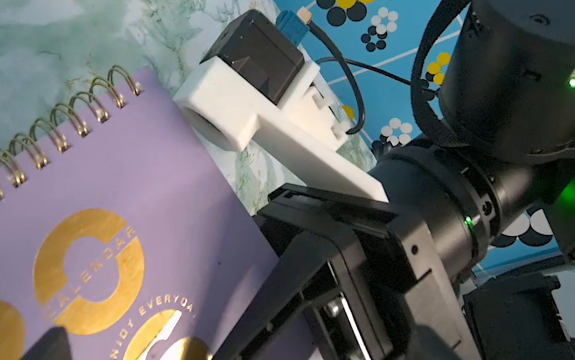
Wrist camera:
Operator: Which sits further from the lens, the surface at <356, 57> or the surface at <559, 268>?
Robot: the surface at <356, 57>
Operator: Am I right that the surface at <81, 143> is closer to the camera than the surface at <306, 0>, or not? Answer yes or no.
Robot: yes
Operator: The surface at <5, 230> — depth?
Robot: 132 millimeters
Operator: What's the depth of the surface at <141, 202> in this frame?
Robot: 158 millimeters
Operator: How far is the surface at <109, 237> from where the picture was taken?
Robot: 151 millimeters
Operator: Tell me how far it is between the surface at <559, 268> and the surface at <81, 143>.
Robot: 420 millimeters
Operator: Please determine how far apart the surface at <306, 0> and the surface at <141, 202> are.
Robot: 548 millimeters
